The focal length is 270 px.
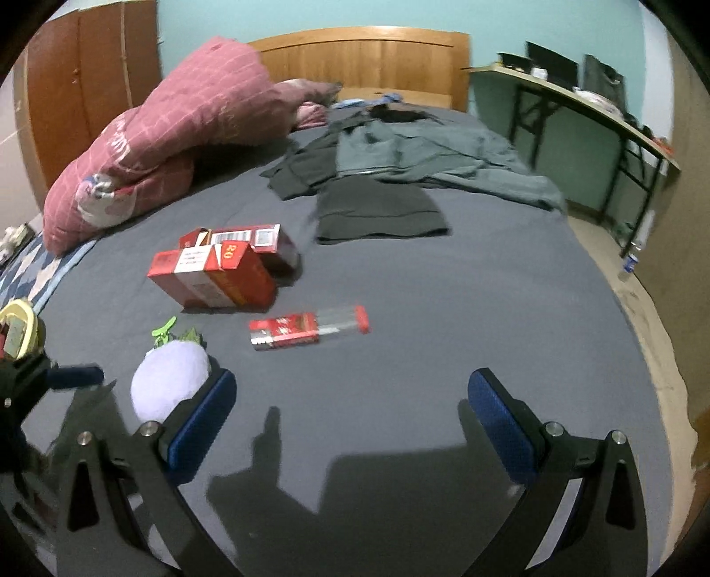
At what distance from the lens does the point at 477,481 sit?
10.5cm

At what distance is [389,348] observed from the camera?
169mm

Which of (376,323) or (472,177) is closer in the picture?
(376,323)

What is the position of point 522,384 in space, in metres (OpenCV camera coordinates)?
(0.106, 0.056, 0.141)

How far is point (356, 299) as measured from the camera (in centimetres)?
20.0

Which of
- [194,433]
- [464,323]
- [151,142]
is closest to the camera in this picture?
[194,433]

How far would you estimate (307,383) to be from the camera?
15.4 cm

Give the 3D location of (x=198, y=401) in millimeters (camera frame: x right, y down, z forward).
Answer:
(-53, 37, 78)

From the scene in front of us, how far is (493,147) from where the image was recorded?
497 millimetres

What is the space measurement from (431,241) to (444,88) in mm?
1322

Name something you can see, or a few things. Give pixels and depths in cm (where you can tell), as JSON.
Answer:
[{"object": "grey bedsheet", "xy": [443, 289], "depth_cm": 20.3}, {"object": "red-capped clear tube", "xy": [308, 331]}, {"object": "red carton", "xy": [213, 277], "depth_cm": 16.4}, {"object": "yellow basket", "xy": [28, 320]}]

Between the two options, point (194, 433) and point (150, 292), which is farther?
point (150, 292)

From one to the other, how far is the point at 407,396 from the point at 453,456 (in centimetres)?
4.4

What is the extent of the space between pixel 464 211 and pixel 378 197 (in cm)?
10.1

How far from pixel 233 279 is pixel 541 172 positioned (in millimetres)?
1734

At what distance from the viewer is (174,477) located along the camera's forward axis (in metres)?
0.05

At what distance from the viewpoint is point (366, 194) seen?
0.997 feet

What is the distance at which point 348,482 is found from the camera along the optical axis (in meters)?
0.11
